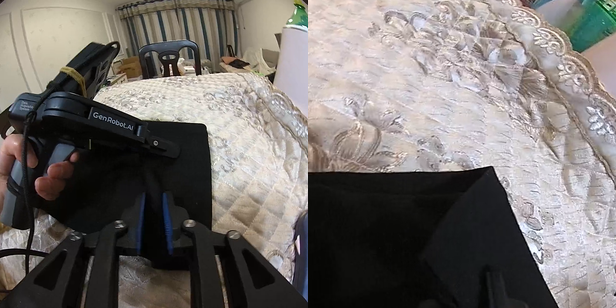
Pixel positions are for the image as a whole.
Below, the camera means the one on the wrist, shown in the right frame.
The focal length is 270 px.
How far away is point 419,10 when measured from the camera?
0.857ft

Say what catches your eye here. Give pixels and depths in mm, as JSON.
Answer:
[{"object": "cream quilted cover", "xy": [343, 61], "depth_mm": 170}]

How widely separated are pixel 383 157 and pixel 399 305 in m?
0.08

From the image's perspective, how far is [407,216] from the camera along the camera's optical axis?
0.11 metres

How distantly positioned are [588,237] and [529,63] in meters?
0.18

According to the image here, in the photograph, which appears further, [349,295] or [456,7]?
[456,7]

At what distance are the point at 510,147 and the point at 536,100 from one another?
65mm

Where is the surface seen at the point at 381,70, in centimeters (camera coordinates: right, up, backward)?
(-5.8, 6.2, -18.4)

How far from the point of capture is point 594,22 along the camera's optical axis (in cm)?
29.9

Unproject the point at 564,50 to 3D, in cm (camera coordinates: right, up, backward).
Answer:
(9.8, 10.6, -23.9)

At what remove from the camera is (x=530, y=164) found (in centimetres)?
22.3

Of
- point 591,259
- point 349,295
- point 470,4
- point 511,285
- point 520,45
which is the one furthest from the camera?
point 470,4

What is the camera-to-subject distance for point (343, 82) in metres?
0.16

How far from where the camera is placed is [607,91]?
0.697 ft

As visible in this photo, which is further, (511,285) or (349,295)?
(511,285)

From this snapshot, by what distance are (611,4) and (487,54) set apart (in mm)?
186

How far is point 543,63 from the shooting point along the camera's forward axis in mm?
247

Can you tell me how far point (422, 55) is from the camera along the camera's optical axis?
0.737 feet
